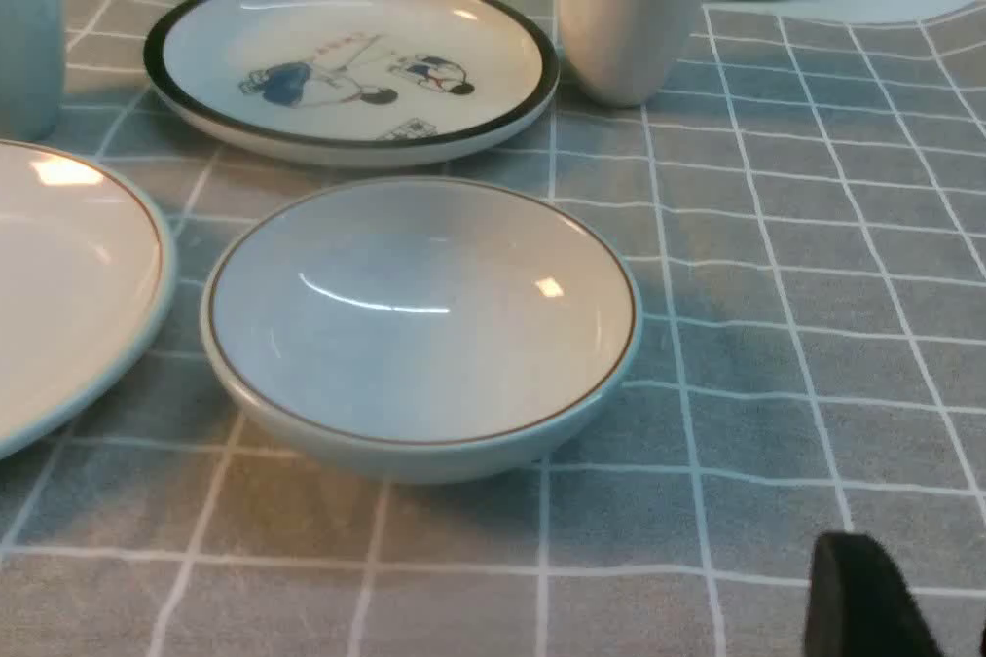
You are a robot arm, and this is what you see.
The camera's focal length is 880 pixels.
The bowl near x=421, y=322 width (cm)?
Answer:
13.0 cm
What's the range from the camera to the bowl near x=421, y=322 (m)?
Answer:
0.315 m
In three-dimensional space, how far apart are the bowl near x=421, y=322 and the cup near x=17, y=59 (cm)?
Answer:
21.2 cm
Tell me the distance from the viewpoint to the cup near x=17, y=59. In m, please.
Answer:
0.360 m
